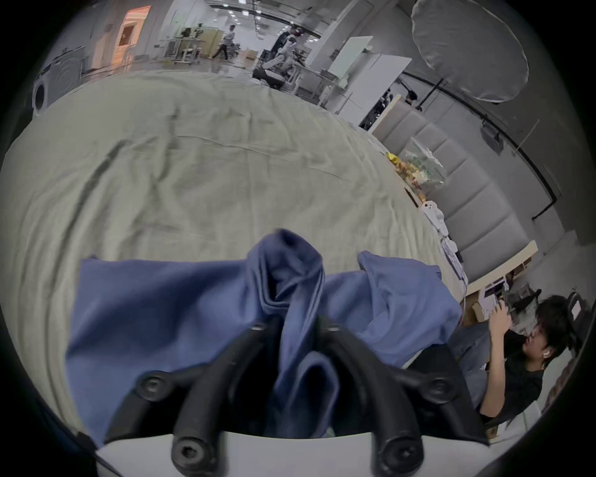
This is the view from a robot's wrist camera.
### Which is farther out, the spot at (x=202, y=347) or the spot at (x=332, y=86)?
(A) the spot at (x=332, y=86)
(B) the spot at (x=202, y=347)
A

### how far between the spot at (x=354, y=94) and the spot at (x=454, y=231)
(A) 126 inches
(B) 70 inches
A

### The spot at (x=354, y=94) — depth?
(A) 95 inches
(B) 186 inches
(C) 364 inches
A

